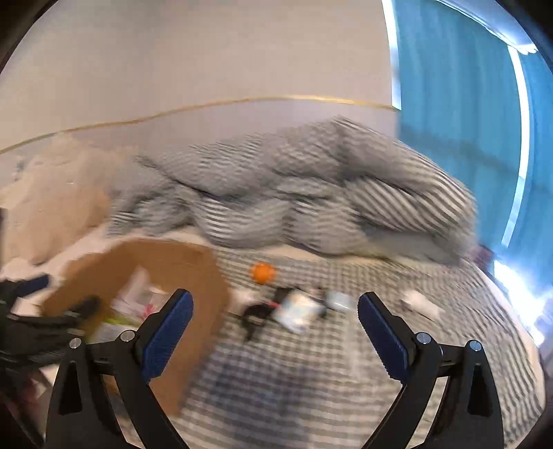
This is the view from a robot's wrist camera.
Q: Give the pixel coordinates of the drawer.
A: I'd need a view that shows the drawer, and this one doesn't.
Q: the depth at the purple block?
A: This photo doesn't show any purple block.
